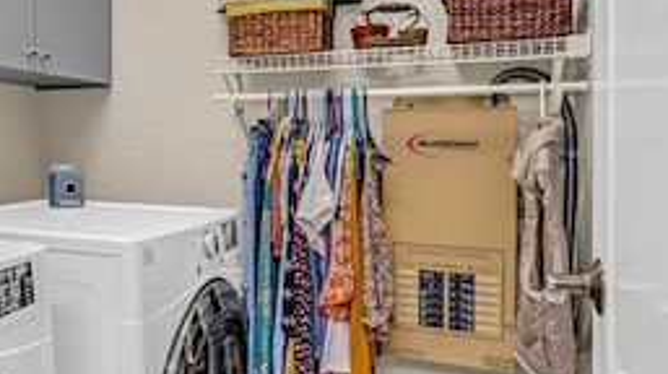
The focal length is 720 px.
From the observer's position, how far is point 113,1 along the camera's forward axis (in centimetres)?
242

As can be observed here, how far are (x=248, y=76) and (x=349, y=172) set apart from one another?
565mm

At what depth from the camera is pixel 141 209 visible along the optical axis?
2111mm

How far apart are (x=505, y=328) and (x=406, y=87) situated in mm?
724

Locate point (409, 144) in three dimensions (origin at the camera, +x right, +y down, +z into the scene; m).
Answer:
(0.19, -0.13, 2.20)

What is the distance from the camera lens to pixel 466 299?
2.19 meters

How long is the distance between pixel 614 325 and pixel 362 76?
1.37 m

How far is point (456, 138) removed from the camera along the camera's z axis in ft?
7.12

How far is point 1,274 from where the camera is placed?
3.58 feet

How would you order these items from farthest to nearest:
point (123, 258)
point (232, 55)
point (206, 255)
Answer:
point (232, 55)
point (206, 255)
point (123, 258)

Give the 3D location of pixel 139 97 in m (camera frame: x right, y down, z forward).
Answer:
(-0.68, -0.31, 2.43)

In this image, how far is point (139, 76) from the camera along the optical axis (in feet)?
7.95

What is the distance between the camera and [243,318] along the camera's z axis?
2040mm

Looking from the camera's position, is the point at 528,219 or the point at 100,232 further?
the point at 528,219

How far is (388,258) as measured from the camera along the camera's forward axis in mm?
2129

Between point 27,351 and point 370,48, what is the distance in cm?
135

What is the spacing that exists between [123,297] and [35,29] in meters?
0.98

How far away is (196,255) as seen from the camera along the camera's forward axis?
174 cm

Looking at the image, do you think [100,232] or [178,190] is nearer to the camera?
[100,232]

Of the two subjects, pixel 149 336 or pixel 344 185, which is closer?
pixel 149 336

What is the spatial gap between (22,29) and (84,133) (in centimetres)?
67

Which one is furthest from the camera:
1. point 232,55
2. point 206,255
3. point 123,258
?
point 232,55

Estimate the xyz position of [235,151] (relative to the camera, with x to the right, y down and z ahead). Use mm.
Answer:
(-338, -116, 2386)
